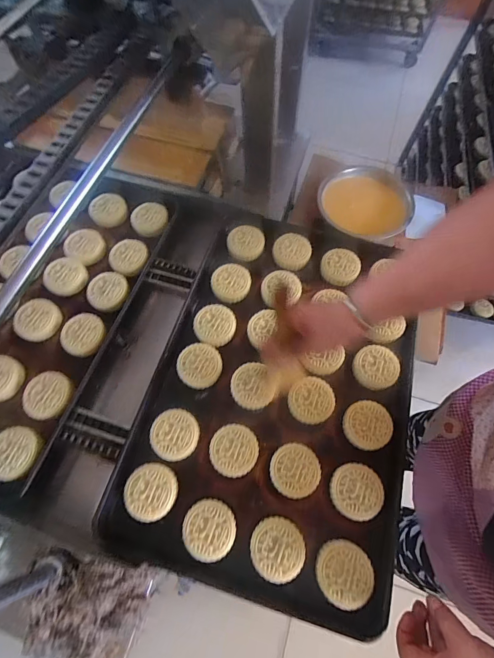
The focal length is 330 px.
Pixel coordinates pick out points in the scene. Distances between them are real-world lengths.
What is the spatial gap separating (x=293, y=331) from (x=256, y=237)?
0.288 m

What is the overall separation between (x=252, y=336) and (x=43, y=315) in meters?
0.369

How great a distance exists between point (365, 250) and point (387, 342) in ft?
0.634

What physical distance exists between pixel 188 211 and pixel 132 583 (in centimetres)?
65.0

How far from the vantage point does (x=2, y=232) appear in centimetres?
42.1

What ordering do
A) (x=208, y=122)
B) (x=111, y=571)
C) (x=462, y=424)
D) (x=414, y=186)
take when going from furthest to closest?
(x=414, y=186), (x=208, y=122), (x=462, y=424), (x=111, y=571)

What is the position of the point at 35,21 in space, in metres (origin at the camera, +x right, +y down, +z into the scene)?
(-0.358, -0.521, 0.555)

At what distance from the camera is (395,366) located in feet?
1.778

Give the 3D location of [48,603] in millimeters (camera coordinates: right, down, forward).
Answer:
(-256, 354, 429)

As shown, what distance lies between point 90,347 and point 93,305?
8.7 centimetres

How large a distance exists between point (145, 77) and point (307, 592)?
873 millimetres

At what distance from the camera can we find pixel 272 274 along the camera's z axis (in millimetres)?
603

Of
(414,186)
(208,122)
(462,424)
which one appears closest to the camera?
(462,424)

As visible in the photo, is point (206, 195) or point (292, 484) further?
point (206, 195)

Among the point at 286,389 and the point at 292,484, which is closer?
the point at 292,484

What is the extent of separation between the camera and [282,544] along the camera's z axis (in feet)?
1.448

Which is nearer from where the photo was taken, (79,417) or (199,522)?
(199,522)

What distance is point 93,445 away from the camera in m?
0.519

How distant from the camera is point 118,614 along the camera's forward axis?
1.424ft

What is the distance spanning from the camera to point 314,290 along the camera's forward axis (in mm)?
622

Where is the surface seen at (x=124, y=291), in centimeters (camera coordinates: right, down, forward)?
(-22.1, -6.8, 59.3)

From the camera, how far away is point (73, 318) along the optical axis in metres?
0.579

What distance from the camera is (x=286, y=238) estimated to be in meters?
0.642
